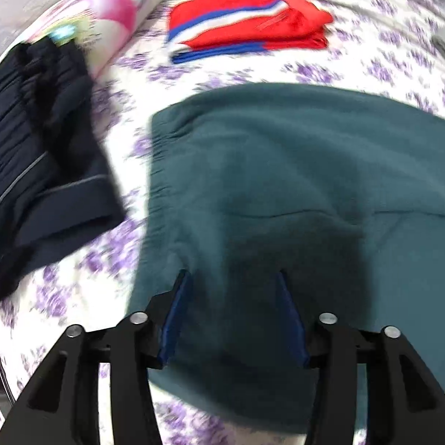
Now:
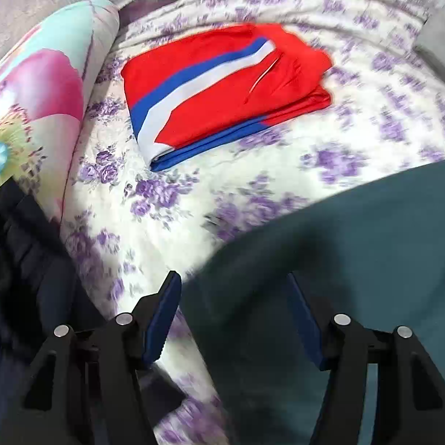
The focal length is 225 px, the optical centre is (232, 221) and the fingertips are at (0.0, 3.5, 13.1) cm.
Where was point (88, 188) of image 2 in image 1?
[121, 69]
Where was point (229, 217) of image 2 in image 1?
[213, 85]
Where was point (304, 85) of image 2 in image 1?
[302, 28]
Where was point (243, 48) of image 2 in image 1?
[263, 5]
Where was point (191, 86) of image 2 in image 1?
[217, 21]
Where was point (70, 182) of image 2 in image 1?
[110, 64]
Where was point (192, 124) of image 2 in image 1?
[209, 38]
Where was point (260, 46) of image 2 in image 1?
[275, 4]
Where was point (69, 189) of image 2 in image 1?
[107, 67]
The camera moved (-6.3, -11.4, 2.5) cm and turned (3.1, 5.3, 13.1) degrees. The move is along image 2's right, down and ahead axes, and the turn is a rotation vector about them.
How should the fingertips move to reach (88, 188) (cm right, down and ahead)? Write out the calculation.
Same point in image 1: (121, 69)
Lens distortion: too large to triangulate
Depth by eye ≈ 18.2 cm
Right of the camera ≈ -13.8 cm
Down from the camera ≈ -3.2 cm
Offset = (right, down, depth) − fingertips = (-13.8, -3.2, 18.2) − (0.0, 3.5, 13.1) = (-13.8, -6.7, 5.1) cm
Is that point where the fingertips would close? no
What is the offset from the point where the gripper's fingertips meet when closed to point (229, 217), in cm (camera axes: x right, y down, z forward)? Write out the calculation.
Same point in image 1: (213, 85)
Lens distortion: too large to triangulate
Depth by eye ≈ 17.6 cm
Right of the camera = (x − centre x) × depth ÷ focal length = (229 − 232) × 17.6 ÷ 225 = -0.2 cm
Down from the camera = (y − centre y) × depth ÷ focal length = (217 − 221) × 17.6 ÷ 225 = -0.3 cm
Offset = (right, down, depth) − fingertips = (-0.2, -0.3, 17.6) − (0.0, 3.5, 13.1) = (-0.2, -3.8, 4.5) cm
Is that point where the fingertips would close? no
